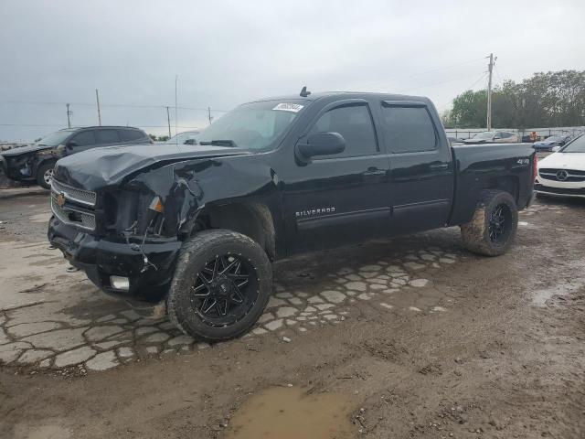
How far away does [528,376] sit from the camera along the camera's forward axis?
2760mm

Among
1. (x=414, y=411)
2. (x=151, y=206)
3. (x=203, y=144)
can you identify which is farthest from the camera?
(x=203, y=144)

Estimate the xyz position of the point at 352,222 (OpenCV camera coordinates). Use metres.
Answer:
(0.55, 0.03, 4.11)

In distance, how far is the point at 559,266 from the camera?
5.06m

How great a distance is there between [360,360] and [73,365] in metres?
1.88

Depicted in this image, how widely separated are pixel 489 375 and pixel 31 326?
335cm

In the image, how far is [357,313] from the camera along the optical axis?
378 cm

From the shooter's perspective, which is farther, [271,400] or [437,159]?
[437,159]

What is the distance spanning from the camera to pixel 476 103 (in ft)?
261

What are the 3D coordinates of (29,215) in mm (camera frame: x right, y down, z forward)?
(-5185, -81, 8883)

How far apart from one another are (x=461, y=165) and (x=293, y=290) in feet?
7.67

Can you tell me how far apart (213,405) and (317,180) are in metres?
2.01

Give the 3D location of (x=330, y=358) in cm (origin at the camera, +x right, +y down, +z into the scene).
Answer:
(25, 93, 302)

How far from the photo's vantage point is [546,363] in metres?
2.92

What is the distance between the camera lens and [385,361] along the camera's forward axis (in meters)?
2.97

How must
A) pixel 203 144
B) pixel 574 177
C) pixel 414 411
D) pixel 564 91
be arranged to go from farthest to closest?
pixel 564 91 → pixel 574 177 → pixel 203 144 → pixel 414 411

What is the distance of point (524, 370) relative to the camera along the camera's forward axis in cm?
283

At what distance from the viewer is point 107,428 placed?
7.64 ft

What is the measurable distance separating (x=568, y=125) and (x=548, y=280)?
229 feet

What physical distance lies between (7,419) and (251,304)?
5.27 ft

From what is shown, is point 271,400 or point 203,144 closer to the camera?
point 271,400

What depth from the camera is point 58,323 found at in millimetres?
3582

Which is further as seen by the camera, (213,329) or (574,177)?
(574,177)
